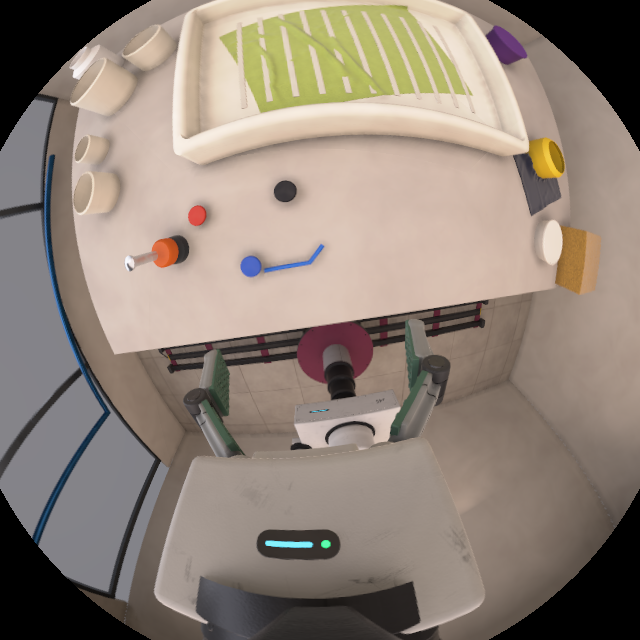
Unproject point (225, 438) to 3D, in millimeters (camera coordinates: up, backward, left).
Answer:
(-50, -77, 40)

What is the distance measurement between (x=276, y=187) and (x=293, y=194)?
0.045 metres

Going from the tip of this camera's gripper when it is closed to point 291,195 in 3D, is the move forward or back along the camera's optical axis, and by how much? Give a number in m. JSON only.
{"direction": "forward", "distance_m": 0.299}

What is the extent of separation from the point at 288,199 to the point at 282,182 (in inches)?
1.83

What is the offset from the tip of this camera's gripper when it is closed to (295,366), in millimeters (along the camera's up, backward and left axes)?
(-338, -1495, 184)

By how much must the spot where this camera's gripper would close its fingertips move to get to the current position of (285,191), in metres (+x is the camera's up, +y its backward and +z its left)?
(0.326, -0.294, 0.076)

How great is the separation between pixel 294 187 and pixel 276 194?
0.046 meters

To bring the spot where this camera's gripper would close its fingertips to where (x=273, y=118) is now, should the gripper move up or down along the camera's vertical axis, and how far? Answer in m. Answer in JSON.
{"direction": "up", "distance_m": 0.422}

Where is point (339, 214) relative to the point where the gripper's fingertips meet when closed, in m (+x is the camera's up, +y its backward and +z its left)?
(0.287, -0.346, -0.055)

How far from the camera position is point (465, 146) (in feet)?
1.321

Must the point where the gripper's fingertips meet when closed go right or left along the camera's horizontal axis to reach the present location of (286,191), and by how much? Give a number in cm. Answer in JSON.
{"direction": "left", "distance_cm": 7.4}

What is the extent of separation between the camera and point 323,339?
126.4 centimetres

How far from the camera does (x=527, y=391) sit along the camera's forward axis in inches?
61.82

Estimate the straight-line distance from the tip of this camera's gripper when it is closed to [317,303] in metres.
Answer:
0.448

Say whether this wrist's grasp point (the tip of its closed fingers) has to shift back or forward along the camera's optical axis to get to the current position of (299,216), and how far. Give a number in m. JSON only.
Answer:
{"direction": "forward", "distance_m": 0.345}

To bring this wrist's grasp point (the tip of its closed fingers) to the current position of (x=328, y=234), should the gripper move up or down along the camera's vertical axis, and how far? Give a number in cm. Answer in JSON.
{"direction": "up", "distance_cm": 23.8}

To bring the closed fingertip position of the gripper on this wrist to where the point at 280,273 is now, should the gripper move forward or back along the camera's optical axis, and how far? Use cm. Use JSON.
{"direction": "forward", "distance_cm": 40.4}

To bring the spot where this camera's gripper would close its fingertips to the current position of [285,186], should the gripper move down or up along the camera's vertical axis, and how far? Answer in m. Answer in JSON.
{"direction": "up", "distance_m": 0.338}

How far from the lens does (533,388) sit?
4.849 feet

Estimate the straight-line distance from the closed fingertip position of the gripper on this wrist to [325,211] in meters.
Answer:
0.451
